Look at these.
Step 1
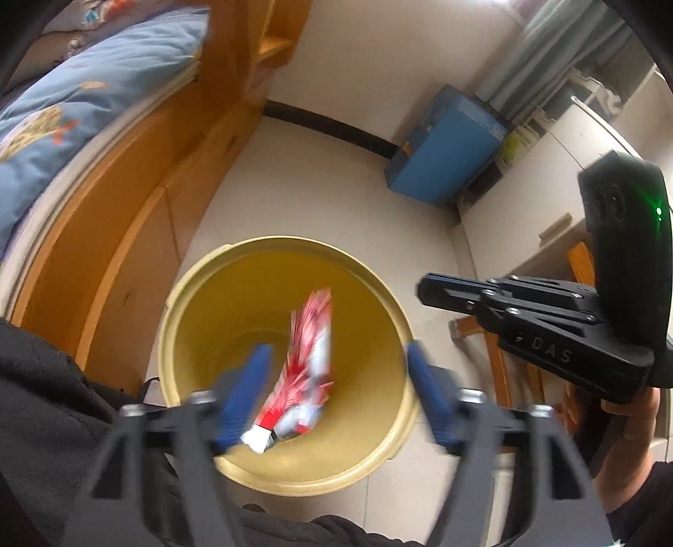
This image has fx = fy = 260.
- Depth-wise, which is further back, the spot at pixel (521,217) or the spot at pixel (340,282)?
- The spot at pixel (521,217)
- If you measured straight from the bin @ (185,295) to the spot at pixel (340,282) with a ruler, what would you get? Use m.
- 0.196 m
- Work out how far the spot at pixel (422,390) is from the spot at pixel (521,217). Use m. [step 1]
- 0.784 m
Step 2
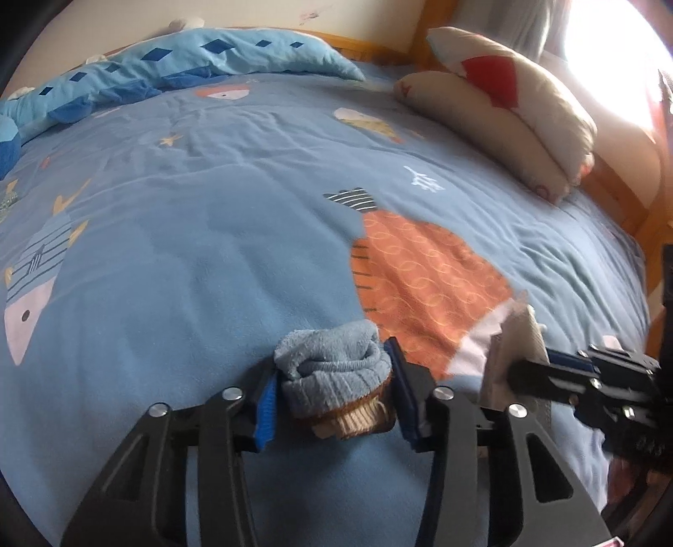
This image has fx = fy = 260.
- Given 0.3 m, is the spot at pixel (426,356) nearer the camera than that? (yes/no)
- Yes
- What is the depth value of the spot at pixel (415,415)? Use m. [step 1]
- 0.254 m
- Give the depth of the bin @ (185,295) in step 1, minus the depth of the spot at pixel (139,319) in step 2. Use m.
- 0.114 m
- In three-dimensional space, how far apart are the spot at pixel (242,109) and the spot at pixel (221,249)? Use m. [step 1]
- 0.517 m
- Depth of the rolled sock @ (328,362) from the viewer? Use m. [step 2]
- 0.090 m
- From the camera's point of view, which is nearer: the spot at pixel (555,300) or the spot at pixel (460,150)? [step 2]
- The spot at pixel (555,300)
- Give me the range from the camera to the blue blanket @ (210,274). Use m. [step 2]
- 0.143 m
